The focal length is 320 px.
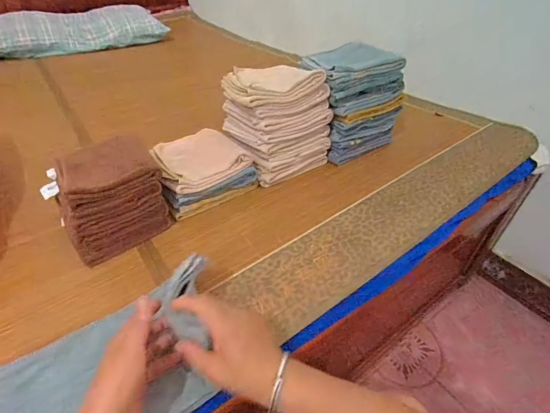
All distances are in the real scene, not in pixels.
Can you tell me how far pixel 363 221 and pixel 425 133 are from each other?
1.387 ft

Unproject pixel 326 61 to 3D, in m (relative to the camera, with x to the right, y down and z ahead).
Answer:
(0.108, -0.306, 0.683)

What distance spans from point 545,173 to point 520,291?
370 mm

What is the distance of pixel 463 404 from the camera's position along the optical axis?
77.1 cm

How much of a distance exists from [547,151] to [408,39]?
73.9cm

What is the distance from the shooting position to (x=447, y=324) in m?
0.899

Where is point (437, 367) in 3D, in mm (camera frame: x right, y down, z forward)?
(413, 411, 824)

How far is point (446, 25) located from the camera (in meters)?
1.066

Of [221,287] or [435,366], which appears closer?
[221,287]

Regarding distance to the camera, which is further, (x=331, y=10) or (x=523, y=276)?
(x=331, y=10)

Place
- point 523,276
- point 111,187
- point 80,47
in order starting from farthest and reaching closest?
point 80,47, point 523,276, point 111,187

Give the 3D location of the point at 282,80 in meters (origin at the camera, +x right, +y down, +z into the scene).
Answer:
(0.014, -0.243, 0.626)

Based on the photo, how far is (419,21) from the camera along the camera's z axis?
45.86 inches

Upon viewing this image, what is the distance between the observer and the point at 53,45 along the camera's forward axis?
131.6 cm

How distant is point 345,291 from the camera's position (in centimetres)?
49.4

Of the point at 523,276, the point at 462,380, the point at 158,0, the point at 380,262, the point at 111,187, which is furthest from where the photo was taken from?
the point at 158,0

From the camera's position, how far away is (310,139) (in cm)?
67.5

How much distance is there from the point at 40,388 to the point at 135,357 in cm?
16.5

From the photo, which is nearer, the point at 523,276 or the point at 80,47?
the point at 523,276

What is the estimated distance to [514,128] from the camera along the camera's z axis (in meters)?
0.741

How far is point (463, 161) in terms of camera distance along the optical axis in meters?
0.675

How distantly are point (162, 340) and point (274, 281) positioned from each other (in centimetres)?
18.1

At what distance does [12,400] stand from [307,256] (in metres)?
0.410
